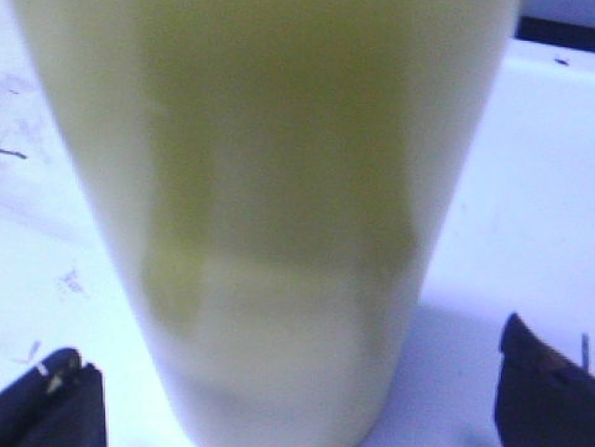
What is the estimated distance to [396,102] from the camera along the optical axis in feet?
0.240

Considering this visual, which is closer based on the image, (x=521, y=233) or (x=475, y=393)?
(x=475, y=393)

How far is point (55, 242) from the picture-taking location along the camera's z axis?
205 millimetres

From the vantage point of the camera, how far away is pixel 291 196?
0.254ft

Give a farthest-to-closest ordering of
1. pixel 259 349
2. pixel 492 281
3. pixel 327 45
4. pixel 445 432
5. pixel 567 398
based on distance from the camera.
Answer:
pixel 492 281 > pixel 445 432 > pixel 259 349 > pixel 567 398 > pixel 327 45

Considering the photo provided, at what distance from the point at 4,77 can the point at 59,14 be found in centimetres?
22.2

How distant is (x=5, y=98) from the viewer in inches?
9.87

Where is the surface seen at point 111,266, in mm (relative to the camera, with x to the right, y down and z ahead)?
(-61, 14, 200)

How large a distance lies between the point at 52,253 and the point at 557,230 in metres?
0.172

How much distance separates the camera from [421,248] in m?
0.112

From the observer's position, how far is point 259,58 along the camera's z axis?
6.1cm

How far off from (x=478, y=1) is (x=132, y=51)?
0.041 m

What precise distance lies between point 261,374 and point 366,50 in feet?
0.239

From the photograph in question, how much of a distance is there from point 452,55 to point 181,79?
34 mm

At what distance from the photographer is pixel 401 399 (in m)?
0.175

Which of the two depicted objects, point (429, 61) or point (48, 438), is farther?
point (48, 438)

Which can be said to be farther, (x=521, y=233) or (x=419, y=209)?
(x=521, y=233)

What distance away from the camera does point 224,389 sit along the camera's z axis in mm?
126

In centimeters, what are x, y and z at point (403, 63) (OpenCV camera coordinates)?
(1.2, -1.8, 6.9)

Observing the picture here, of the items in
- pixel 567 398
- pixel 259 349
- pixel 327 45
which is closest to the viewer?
pixel 327 45

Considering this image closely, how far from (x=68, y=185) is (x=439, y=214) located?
15.5 cm

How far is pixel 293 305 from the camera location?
0.099 metres

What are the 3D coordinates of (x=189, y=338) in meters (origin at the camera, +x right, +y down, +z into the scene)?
(-0.020, 0.022, 0.114)
